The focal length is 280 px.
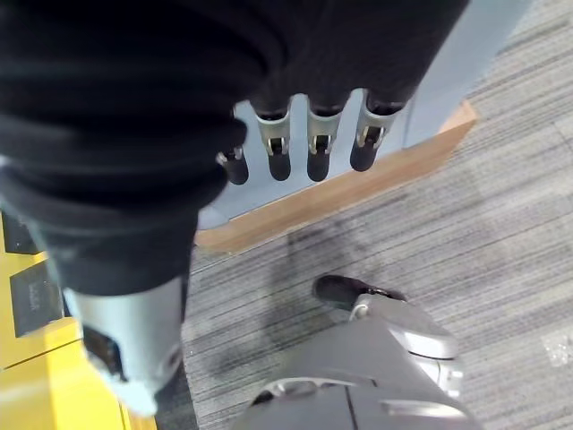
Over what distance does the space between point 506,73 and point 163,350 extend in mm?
868

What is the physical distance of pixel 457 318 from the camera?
552 mm

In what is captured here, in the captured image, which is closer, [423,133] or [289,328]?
[423,133]

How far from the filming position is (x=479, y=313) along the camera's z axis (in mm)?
546

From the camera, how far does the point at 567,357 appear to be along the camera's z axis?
0.500 metres

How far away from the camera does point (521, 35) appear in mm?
637

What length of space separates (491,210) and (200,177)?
0.695 metres

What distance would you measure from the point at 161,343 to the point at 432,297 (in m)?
0.617

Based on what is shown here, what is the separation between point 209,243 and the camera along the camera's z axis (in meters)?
0.564

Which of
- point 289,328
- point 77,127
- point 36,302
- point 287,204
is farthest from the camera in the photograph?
point 289,328

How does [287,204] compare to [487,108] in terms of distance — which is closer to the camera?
[287,204]

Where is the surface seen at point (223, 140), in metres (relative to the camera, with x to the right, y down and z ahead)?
(-0.012, -0.021, 0.067)

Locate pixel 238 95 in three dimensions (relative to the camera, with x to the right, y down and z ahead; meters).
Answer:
(-0.008, -0.031, 0.066)

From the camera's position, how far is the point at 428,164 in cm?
55.7

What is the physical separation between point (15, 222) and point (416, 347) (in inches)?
20.17

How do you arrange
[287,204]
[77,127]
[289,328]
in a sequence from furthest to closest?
[289,328]
[287,204]
[77,127]

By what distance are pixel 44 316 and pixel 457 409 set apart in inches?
17.89

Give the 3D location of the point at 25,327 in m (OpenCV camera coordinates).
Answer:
(-0.330, 0.132, 0.374)

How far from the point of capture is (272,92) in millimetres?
99

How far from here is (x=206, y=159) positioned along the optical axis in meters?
0.065

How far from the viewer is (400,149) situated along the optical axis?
446 millimetres

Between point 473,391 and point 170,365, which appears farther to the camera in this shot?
point 473,391

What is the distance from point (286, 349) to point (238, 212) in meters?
0.330
